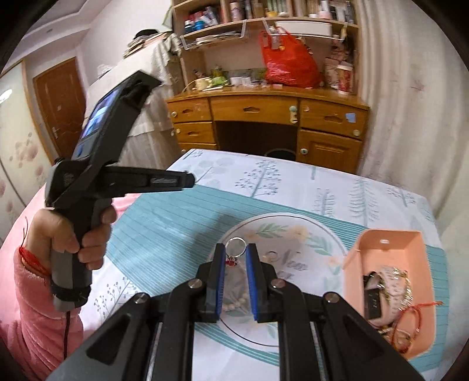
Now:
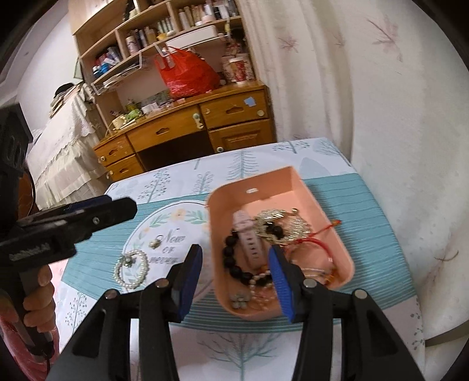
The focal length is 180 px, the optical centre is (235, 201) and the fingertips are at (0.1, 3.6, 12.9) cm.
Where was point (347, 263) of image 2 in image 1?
[431, 340]
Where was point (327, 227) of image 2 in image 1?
[431, 304]
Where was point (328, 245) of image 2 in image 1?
[422, 317]
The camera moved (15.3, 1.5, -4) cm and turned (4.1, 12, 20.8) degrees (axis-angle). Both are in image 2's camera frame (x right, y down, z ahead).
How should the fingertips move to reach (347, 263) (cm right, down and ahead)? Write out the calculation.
In image 1: (431, 340)
Lens distortion: too large to triangulate
Depth by eye ~ 13.5 cm
Right of the camera ~ 10.4 cm
Down from the camera ~ 5.7 cm
Offset = (right, down, depth) - fingertips = (10.4, 5.7, 13.5) - (0.1, 3.6, 12.9) = (10.3, 2.1, 0.6) cm
If I closed now, would that point be between the fingertips? no
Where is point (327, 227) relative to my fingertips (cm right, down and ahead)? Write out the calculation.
In image 1: (431, 304)
Lens distortion: too large to triangulate
Depth by eye ~ 16.6 cm
Right of the camera ~ 9.5 cm
Down from the camera ~ 2.7 cm
Offset = (right, down, depth) - fingertips = (9.5, 2.7, 16.6) - (0.1, 3.6, 12.9) = (9.4, -0.9, 3.7) cm
If I closed now, would that point be between the fingertips? no
